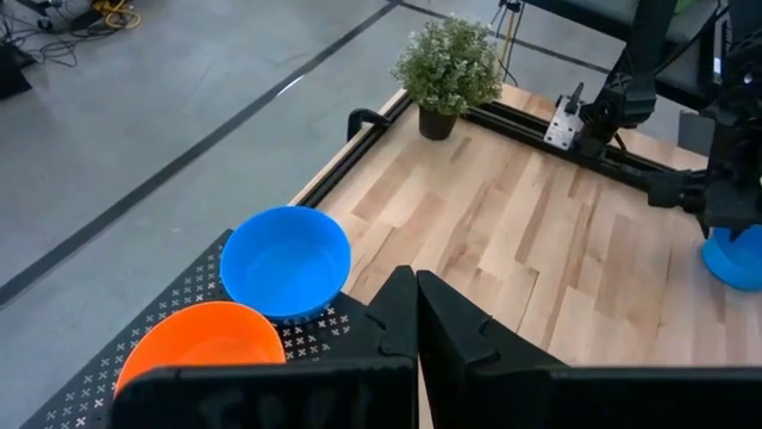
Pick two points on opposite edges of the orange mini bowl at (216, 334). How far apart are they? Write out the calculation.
Real size ≈ 10.5 cm
Edge pixels: (130, 354), (271, 327)
Apparent size = sqrt((271 - 130)^2 + (354 - 327)^2) = 144 px
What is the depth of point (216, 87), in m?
2.218
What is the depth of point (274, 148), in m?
1.936
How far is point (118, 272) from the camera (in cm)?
145.4
